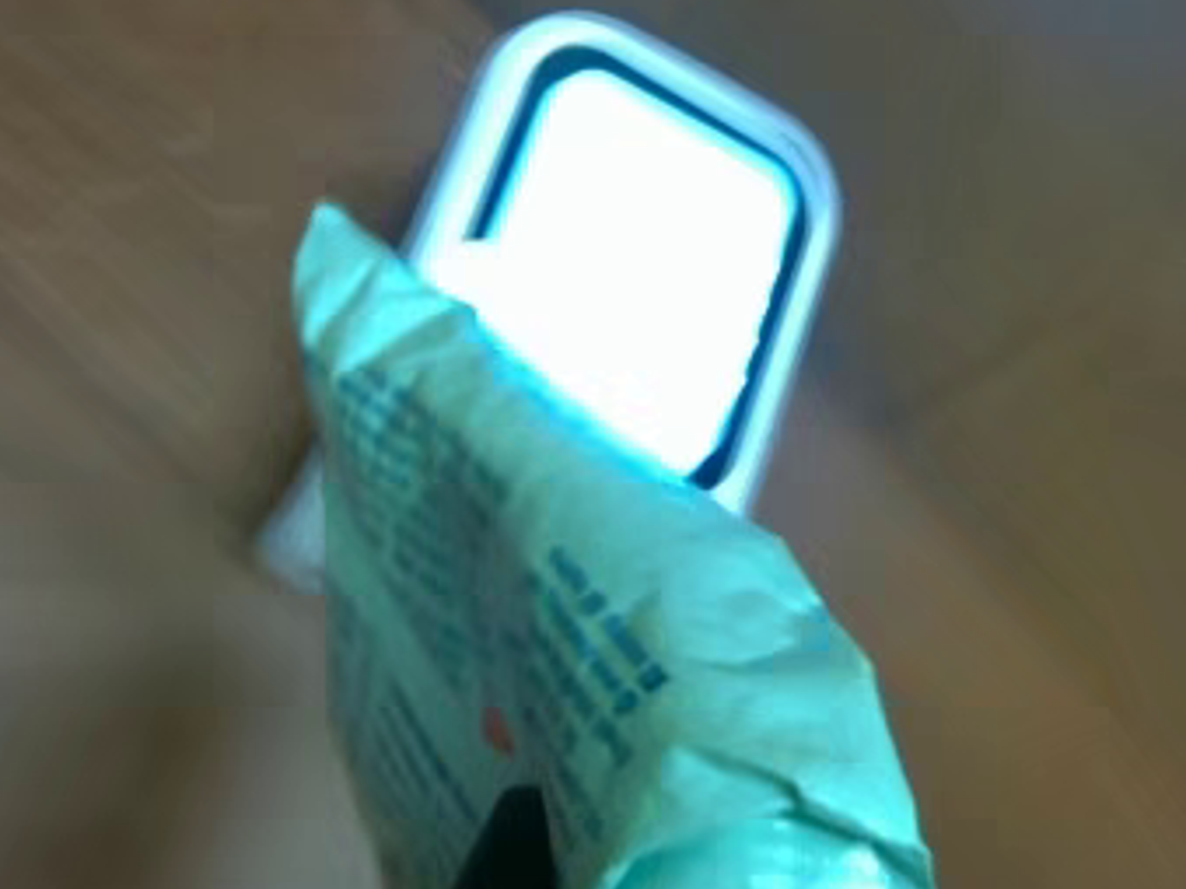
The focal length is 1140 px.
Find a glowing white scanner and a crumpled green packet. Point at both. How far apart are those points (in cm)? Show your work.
Glowing white scanner: at (634, 253), depth ≈ 23.9 cm
Crumpled green packet: at (589, 652), depth ≈ 8.4 cm
Offset across the image ≈ 5.4 cm
Depth offset = 23.9 − 8.4 = 15.5 cm
Total distance = √(offset across the image² + depth offset²) = √(5.4² + 15.5²) = 16.4 cm
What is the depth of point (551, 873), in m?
0.08
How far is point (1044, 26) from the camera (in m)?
0.27
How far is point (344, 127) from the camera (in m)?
0.31
